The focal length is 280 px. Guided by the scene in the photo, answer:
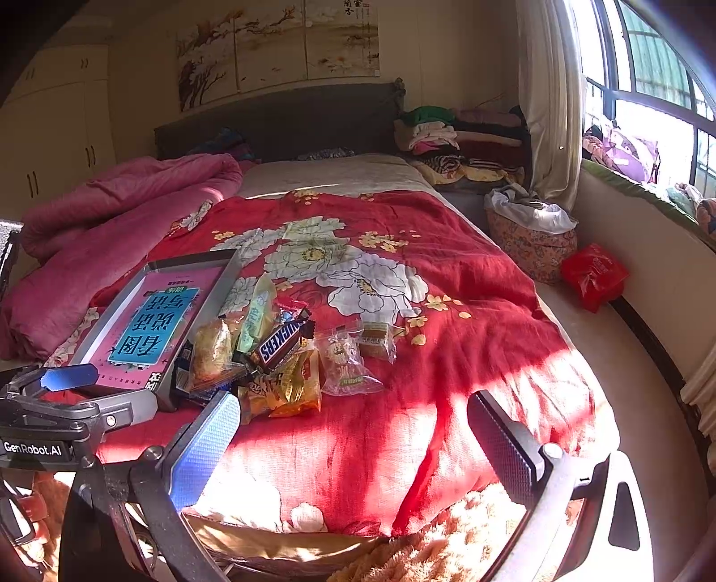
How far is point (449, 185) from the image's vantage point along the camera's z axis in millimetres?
1457

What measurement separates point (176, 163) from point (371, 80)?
1758 mm

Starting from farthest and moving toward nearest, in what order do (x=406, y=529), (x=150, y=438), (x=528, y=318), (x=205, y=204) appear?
1. (x=205, y=204)
2. (x=528, y=318)
3. (x=150, y=438)
4. (x=406, y=529)

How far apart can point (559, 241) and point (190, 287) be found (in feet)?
4.876

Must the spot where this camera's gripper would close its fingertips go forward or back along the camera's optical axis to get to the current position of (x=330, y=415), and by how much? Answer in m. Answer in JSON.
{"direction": "forward", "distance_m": 0.096}

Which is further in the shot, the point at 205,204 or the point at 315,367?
the point at 205,204

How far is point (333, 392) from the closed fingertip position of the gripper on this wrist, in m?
0.114

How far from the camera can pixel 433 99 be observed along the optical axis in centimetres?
169.1

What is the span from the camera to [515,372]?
0.245m

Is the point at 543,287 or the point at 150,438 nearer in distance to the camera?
the point at 150,438

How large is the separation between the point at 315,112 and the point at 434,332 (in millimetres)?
2121

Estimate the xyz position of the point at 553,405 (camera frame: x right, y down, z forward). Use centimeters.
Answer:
(19.7, 9.2, 21.0)

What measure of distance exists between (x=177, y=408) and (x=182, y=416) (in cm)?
1.7

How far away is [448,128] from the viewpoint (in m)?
1.393

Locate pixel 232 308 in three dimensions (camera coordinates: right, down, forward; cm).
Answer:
(-17.0, -0.6, 35.5)

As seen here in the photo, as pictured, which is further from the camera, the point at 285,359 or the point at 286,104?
the point at 286,104

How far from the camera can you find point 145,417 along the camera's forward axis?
11.4 cm

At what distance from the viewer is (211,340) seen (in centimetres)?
22.1

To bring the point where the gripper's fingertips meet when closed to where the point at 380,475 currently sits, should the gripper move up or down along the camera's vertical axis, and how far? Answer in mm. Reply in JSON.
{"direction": "down", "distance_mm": 92}

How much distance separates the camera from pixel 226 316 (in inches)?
13.42

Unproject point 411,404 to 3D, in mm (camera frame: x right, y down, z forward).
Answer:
(49, 79, 226)

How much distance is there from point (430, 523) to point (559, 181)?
1786mm

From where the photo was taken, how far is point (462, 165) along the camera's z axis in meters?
1.405

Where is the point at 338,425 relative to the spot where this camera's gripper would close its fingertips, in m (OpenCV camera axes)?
(-0.015, 0.058, 0.087)

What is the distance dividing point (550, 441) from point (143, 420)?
0.319 m

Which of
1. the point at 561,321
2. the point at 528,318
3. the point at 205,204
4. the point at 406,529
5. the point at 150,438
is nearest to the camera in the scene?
the point at 406,529

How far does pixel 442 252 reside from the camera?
0.411 meters
